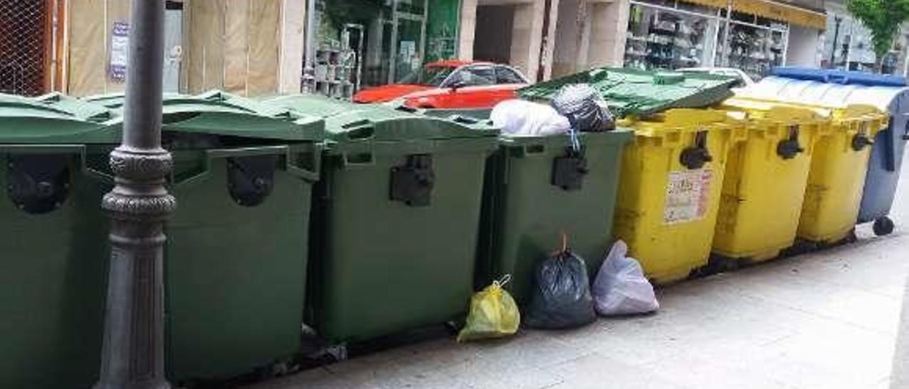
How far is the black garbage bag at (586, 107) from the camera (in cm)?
578.9
